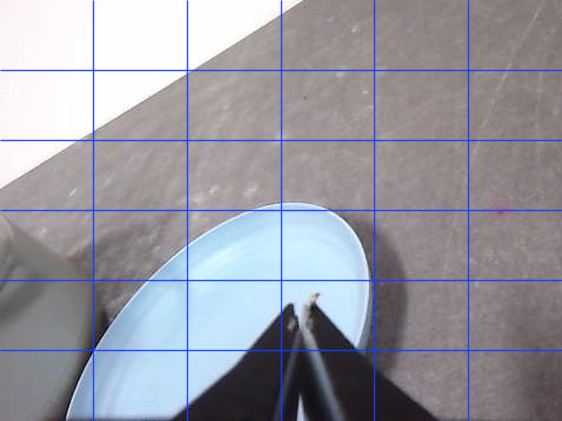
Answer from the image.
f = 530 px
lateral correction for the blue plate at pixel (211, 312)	left 5.8 cm
